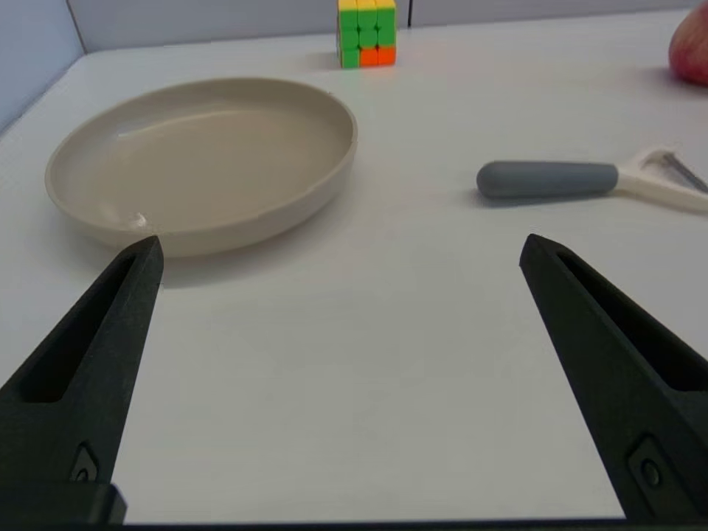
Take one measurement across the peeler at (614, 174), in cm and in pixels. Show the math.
Physical size ≈ 14.3 cm
Edges: (484, 166), (703, 180)
Apparent size = √((703 − 484)² + (180 − 166)²) = 219 px
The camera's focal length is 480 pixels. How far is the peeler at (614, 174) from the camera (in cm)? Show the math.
Distance = focal length × physical size / apparent size = 480 × 14.3 / 219 = 31.3 cm
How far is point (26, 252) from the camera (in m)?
0.302
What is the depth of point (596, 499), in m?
0.172
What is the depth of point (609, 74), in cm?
43.8
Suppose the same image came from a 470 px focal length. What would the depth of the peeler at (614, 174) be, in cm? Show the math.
Distance = focal length × physical size / apparent size = 470 × 14.3 / 219 = 30.7 cm
